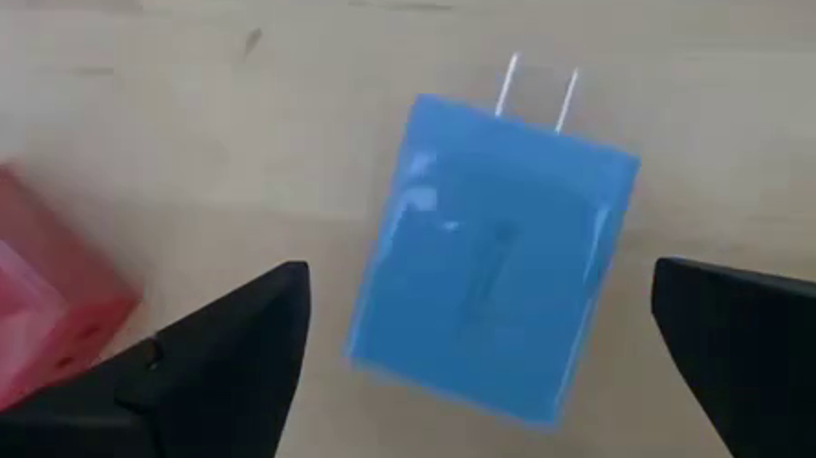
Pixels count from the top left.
**Tell me how wide the blue plug-in block near x=492, y=284 is.**
4.2 cm

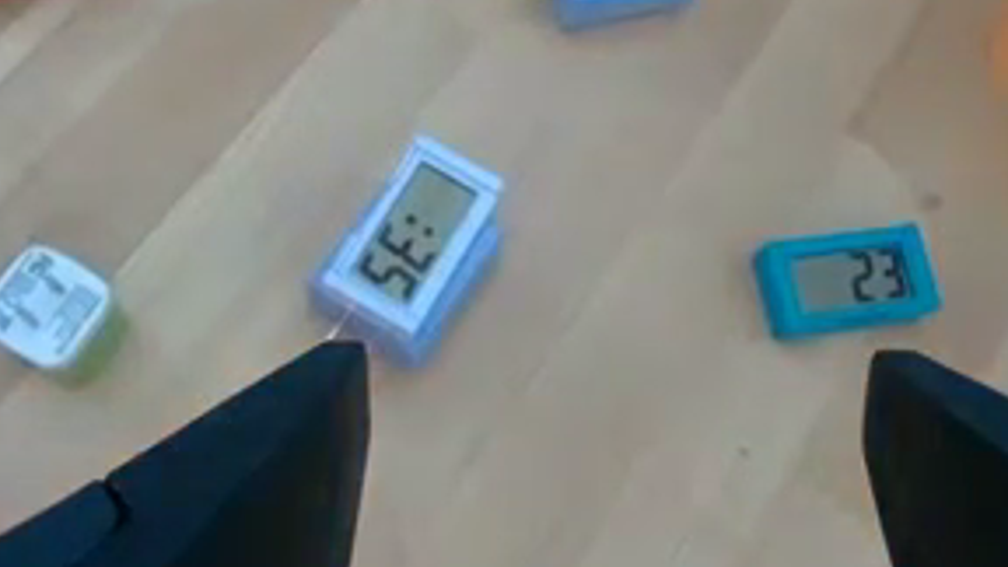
**Tell me how wide the teal clock near x=855, y=278 is.**
3.6 cm

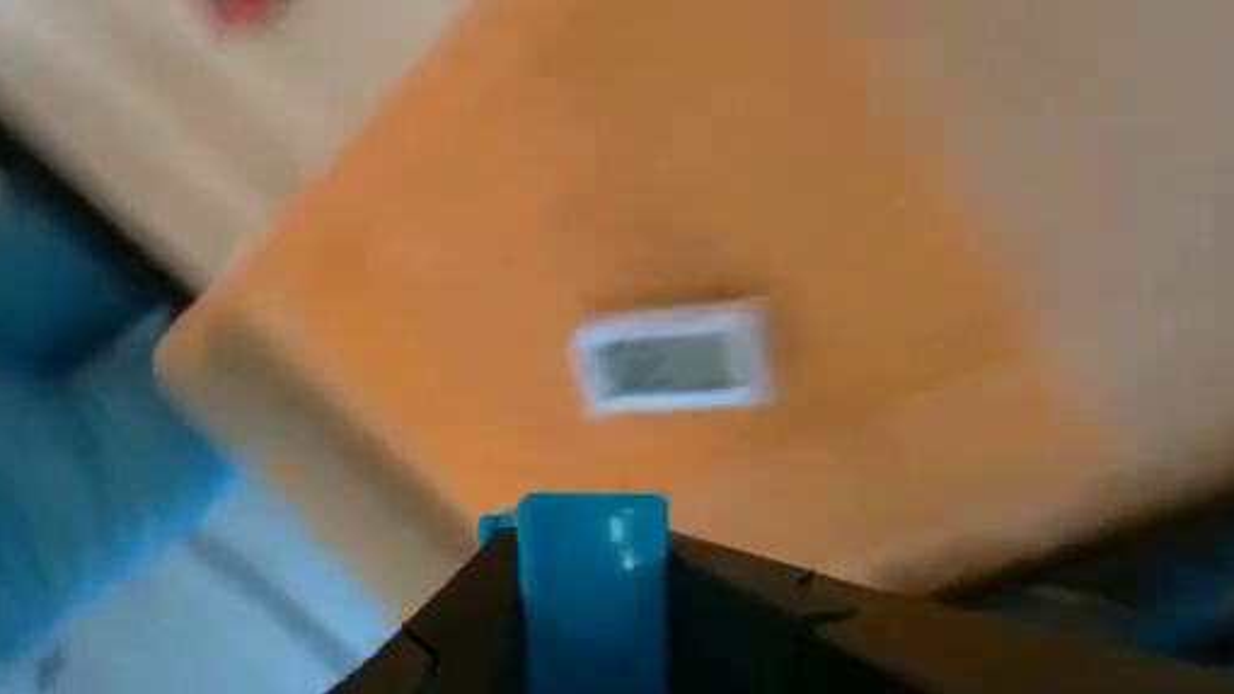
**Tell me how wide the white rectangle near x=676, y=359 is.**
3.7 cm

